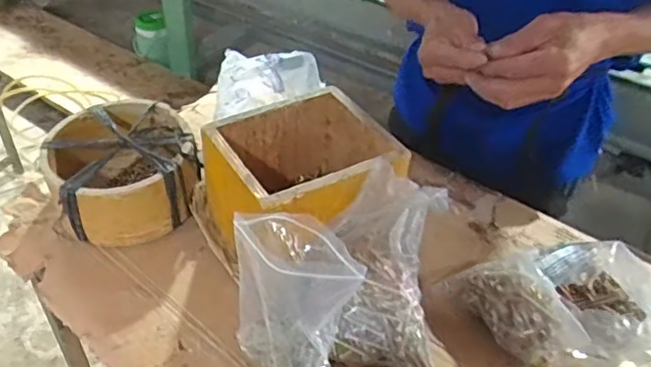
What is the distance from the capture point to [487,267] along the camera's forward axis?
2.555 ft

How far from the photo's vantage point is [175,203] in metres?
0.816

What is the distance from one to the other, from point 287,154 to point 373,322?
306 millimetres

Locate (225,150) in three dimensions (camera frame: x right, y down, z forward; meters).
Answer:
(-0.126, -0.041, 0.713)

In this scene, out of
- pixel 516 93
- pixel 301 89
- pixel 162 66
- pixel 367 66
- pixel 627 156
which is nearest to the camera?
pixel 516 93

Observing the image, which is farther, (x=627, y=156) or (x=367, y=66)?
(x=367, y=66)

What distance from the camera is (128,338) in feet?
2.300

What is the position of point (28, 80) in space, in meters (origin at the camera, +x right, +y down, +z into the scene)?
(-1.305, -0.455, 2.411)

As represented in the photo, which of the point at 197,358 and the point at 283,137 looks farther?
the point at 283,137

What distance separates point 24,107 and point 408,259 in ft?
7.357

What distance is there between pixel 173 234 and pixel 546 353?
20.38 inches

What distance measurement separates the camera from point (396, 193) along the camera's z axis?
731 millimetres

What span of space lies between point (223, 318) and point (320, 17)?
1.527 metres

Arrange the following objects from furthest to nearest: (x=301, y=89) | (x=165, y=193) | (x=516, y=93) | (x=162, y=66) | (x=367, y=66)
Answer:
(x=162, y=66) > (x=367, y=66) > (x=301, y=89) > (x=165, y=193) > (x=516, y=93)

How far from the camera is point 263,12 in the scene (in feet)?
7.402

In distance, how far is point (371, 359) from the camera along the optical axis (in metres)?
0.672

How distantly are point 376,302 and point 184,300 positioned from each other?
0.259m

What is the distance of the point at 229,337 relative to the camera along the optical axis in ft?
2.343

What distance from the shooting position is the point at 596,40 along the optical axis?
673mm

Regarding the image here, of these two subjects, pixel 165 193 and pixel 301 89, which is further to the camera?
pixel 301 89

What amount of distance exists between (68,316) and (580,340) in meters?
0.639

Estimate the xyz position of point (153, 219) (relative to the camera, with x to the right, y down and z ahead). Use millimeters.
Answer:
(-246, 50, 797)

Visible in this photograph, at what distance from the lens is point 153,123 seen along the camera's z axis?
920mm
